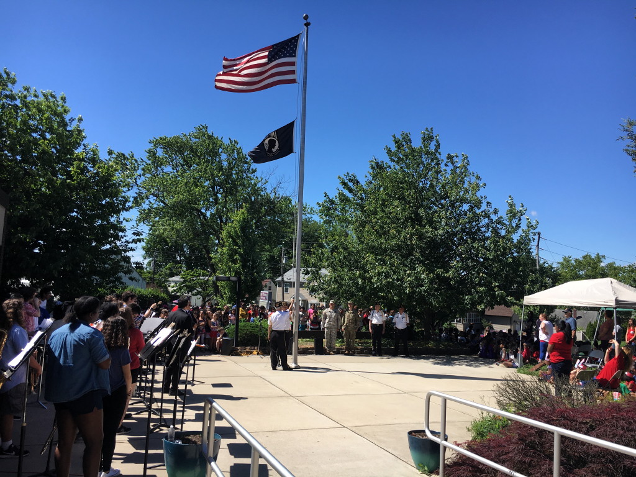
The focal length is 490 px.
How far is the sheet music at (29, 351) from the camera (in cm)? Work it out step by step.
Edge pixels: (44, 332), (10, 369)
True size ~ 43.0 cm
Apparent size = sqrt((44 - 10)**2 + (369 - 332)**2) = 50 px
Depth = focal length * true size / apparent size = 490 * 43.0 / 50 = 421.4 cm
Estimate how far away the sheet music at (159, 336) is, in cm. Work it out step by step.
Edge pixels: (147, 342), (171, 327)
True size ~ 34.2 cm
Apparent size = sqrt((171 - 147)**2 + (342 - 327)**2) = 28 px
Depth = focal length * true size / apparent size = 490 * 34.2 / 28 = 598.5 cm
